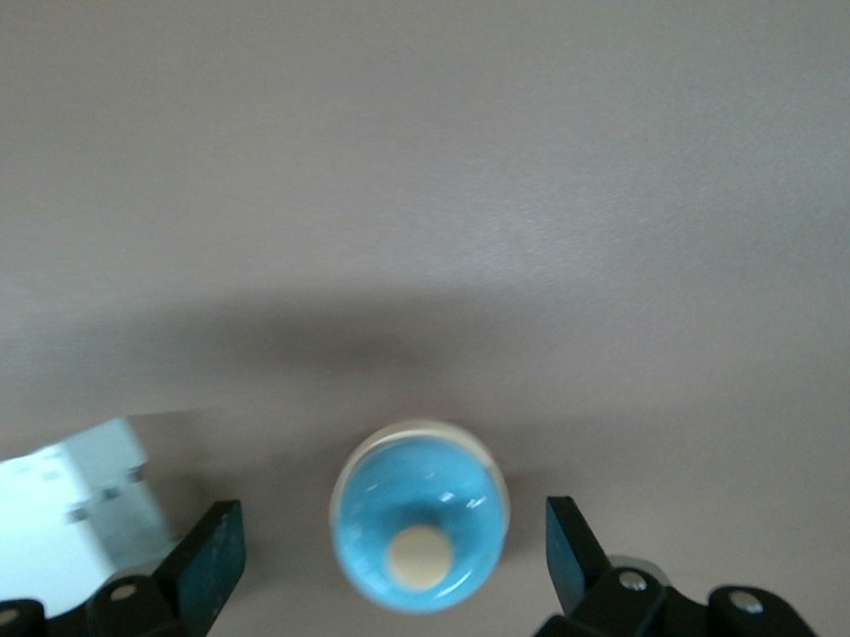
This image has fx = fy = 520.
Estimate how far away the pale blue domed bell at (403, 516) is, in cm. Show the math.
True size: about 6.0 cm
Opposite edges: (331, 516), (508, 516)
Apparent size = 508 - 331 = 177 px
Depth = focal length * true size / apparent size = 520 * 6.0 / 177 = 17.6 cm
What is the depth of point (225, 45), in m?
0.183
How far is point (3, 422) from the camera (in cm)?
19.2
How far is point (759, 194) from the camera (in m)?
0.189
